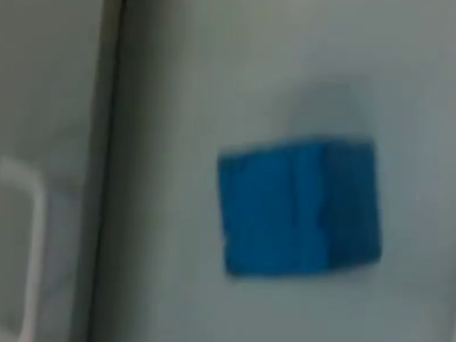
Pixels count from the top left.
1. In the camera's view, which way would the blue block at (299, 201) need to slide to line up with the handle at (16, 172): right or left?
left
2. Should a gripper that must stay clear of the blue block at (299, 201) avoid moving right from the handle, as seen by the camera?
yes
